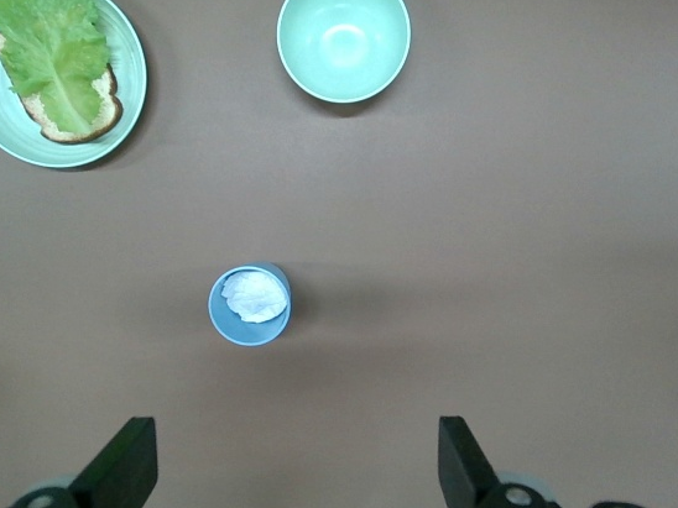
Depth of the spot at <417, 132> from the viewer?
54.3 centimetres.

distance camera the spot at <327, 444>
59.3 centimetres.

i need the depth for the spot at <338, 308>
57.0 centimetres.

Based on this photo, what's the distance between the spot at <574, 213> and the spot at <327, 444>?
40.6 centimetres.

